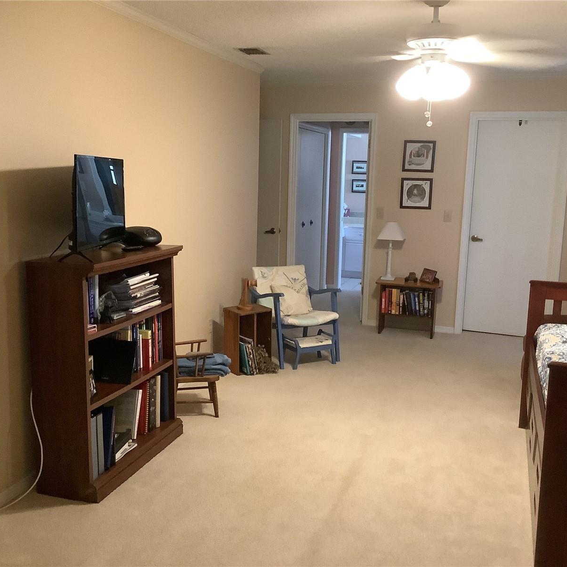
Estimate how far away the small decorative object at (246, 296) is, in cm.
522.9
